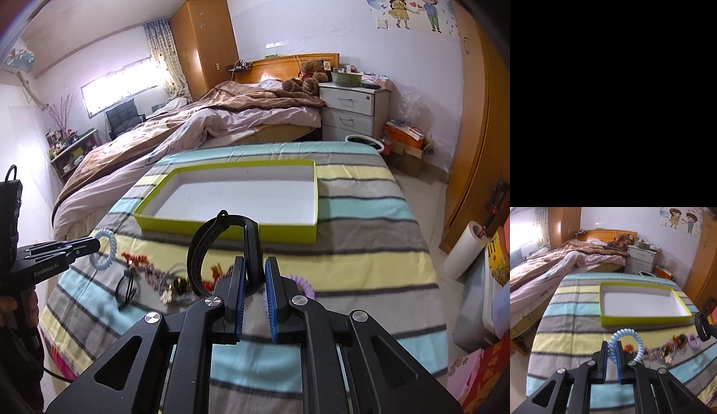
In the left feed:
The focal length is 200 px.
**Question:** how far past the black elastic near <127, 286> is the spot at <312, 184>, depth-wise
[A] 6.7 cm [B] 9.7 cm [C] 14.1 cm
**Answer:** [B] 9.7 cm

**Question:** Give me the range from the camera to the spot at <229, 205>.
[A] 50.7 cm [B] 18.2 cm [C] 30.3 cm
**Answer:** [C] 30.3 cm

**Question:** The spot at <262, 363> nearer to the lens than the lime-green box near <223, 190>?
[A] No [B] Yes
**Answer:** [B] Yes

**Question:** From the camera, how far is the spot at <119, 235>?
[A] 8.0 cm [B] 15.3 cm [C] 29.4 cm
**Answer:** [C] 29.4 cm

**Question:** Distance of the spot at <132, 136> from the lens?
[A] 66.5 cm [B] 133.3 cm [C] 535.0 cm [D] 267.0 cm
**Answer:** [B] 133.3 cm

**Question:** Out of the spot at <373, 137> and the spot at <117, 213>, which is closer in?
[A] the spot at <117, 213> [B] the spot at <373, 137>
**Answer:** [A] the spot at <117, 213>

